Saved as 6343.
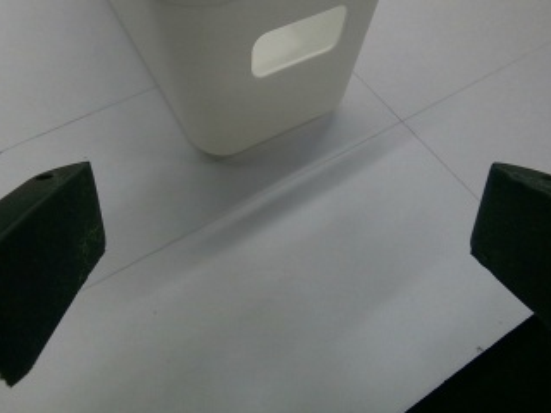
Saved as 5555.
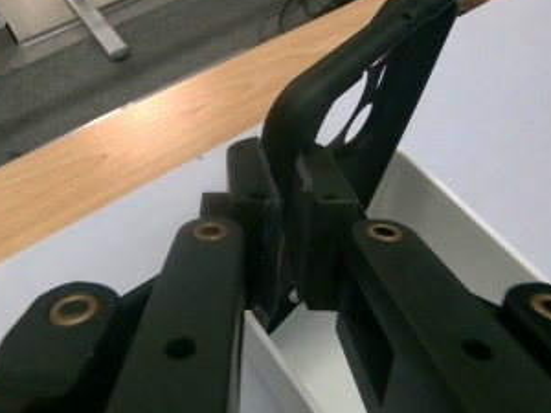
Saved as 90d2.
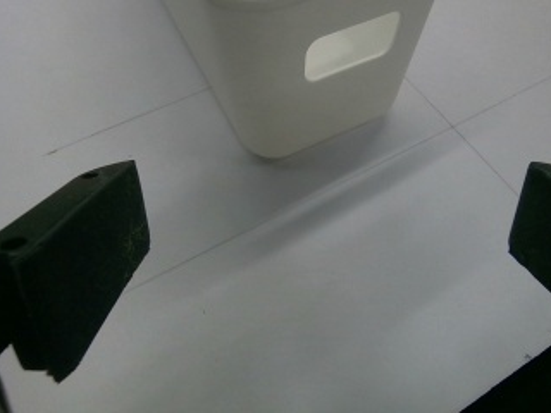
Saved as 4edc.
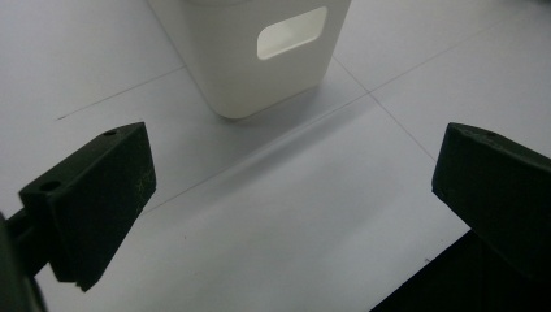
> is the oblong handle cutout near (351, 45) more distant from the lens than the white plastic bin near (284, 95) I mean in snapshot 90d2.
Yep
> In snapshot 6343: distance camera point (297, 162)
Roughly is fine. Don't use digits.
Nineteen centimetres
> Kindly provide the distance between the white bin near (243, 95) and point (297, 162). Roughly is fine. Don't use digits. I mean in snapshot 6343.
Five centimetres
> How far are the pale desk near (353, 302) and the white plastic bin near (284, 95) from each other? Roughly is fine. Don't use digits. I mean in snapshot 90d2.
Nine centimetres
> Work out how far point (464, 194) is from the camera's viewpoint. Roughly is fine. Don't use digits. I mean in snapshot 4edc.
Eight centimetres
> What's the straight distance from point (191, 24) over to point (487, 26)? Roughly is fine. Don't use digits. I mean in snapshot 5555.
One hundred thirty-four centimetres
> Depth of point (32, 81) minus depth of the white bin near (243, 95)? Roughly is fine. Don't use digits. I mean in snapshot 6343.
Six centimetres
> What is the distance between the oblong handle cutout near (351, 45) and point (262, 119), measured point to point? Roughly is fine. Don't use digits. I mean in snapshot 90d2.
Ten centimetres
